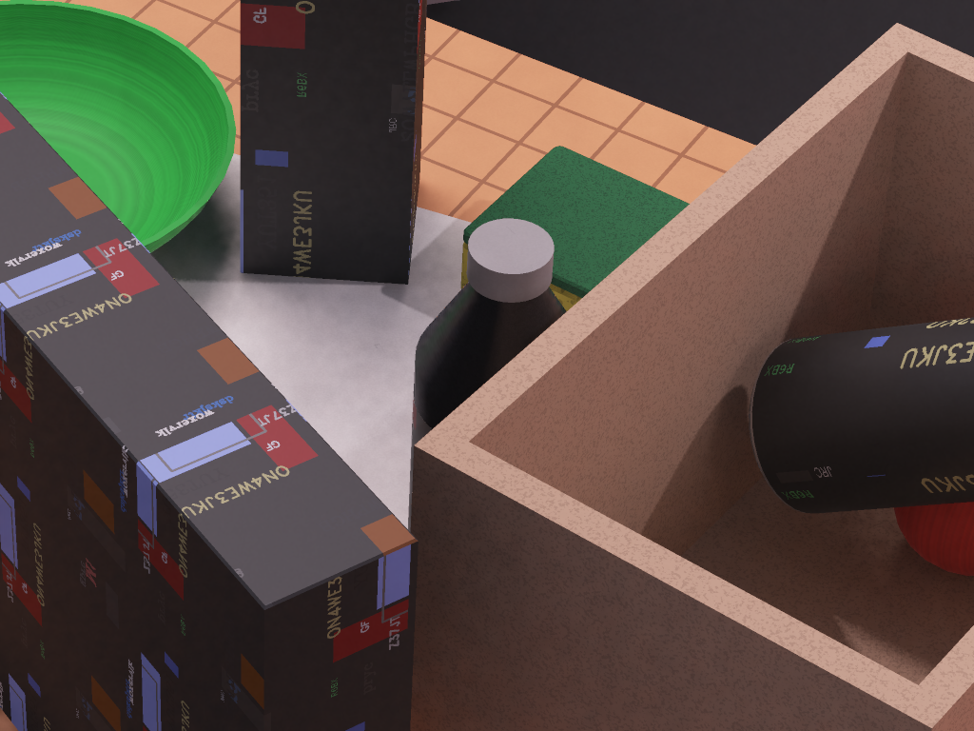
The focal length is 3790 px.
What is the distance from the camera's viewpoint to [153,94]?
1620 millimetres

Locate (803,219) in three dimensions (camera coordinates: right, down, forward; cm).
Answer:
(11.7, -5.4, 140.5)

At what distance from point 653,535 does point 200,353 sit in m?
0.262

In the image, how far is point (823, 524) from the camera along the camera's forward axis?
1467 millimetres

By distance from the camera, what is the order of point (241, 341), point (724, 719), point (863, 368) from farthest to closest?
point (241, 341) > point (863, 368) > point (724, 719)

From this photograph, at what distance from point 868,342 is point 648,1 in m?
1.388

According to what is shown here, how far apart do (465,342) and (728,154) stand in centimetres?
34.1

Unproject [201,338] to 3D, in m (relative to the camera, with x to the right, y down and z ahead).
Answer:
(-0.092, -0.009, 1.224)

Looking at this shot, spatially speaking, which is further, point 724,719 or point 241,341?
point 241,341

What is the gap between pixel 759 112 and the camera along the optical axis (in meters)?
2.650

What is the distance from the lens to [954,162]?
4.702 ft

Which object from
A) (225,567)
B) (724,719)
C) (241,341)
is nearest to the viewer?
(225,567)

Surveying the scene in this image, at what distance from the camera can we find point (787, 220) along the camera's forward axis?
1.392 m

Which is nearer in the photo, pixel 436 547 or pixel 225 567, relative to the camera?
pixel 225 567

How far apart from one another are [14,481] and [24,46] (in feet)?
1.305

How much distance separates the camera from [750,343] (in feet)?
4.644

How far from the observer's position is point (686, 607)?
120.5cm

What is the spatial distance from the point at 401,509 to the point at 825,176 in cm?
21.2

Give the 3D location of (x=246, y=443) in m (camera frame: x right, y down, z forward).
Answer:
(-0.075, 0.024, 1.189)

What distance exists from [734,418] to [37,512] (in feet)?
0.968

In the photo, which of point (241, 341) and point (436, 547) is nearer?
point (436, 547)

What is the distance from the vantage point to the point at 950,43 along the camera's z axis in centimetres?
271.9

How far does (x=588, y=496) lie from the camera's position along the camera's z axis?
1352 mm
